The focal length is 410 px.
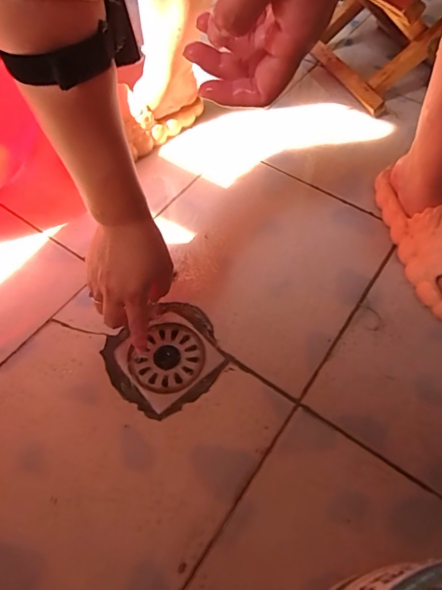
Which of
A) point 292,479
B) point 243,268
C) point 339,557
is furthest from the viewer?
point 243,268

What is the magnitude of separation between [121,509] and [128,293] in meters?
0.21

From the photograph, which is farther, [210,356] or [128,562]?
[210,356]

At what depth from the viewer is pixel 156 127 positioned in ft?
2.10

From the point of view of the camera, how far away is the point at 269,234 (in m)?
0.57

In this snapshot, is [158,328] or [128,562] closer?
[128,562]

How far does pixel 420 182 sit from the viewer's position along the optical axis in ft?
1.63

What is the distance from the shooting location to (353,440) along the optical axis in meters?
0.42

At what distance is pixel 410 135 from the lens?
26.93 inches

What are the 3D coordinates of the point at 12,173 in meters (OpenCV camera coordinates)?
(-0.302, -0.175, 0.587)

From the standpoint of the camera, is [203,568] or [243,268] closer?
[203,568]

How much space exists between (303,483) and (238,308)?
0.21m

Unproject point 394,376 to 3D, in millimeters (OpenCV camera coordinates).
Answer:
(201, 94, 470)

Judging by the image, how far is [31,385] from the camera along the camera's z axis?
44.7 centimetres

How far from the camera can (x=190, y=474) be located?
1.337 ft

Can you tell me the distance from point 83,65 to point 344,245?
395mm

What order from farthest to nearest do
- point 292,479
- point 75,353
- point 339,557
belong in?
point 75,353, point 292,479, point 339,557

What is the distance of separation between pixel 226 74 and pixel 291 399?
12.80 inches

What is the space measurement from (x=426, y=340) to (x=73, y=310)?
1.424ft

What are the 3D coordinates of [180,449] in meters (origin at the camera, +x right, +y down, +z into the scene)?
(-0.042, 0.160, 0.420)

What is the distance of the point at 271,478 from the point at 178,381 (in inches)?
5.53

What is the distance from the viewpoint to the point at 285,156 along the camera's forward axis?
64.4cm

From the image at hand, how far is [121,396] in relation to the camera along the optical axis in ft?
1.45
